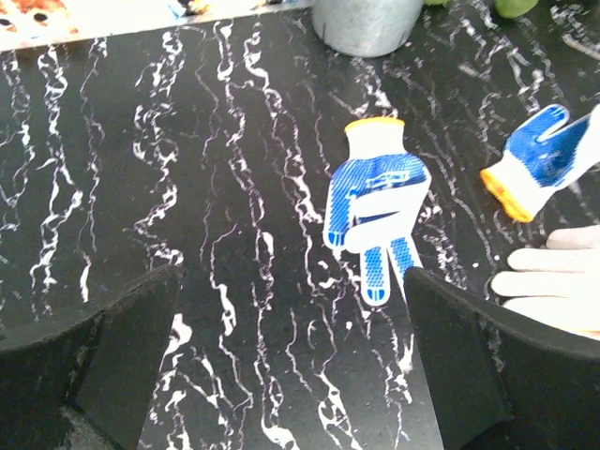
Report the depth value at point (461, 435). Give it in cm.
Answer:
approx. 9.9 cm
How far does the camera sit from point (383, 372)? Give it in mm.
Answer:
approx. 360 mm
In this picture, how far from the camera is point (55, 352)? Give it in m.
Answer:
approx. 0.074 m
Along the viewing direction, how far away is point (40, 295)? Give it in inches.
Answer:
approx. 15.0 in
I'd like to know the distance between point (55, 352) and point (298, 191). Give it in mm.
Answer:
approx. 362 mm
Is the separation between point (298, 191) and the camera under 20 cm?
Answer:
no
